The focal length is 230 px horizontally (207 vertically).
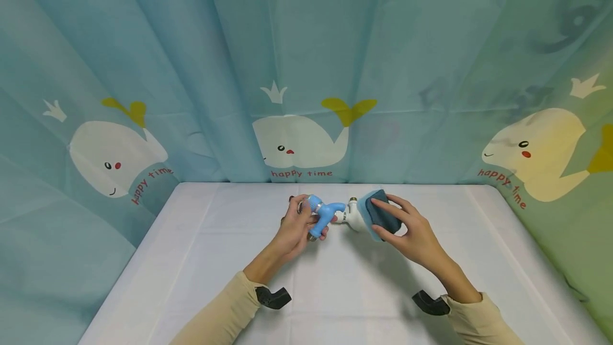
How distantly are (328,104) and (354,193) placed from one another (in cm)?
31.3

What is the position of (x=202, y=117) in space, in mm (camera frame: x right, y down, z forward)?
(-237, -136, 511)

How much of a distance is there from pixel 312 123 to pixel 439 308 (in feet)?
1.457

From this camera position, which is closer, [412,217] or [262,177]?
[412,217]

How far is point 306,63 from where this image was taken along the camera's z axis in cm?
39.5

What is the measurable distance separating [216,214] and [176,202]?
5.34 inches

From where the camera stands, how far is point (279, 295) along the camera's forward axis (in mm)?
381

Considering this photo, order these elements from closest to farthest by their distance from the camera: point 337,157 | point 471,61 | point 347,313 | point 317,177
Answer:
point 471,61
point 347,313
point 337,157
point 317,177

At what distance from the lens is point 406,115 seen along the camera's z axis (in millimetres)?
501

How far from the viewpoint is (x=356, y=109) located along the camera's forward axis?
0.489 m

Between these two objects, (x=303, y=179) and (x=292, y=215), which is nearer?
(x=292, y=215)

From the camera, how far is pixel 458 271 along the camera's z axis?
36.5 cm

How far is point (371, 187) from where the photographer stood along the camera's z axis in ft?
2.276

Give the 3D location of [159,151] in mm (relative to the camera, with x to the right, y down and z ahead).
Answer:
(-406, -63, 625)

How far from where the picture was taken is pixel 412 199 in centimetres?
66.4

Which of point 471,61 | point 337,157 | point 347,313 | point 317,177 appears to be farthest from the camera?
point 317,177

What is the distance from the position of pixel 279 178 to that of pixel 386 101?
38.9 centimetres

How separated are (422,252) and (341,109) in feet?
1.115

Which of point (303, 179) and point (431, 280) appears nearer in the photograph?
point (431, 280)

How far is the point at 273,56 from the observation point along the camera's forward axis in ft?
1.247

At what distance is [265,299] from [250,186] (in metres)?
0.395

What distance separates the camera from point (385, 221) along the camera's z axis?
0.461 m

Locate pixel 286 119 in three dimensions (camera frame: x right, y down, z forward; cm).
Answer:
(-4.6, -12.8, 49.9)
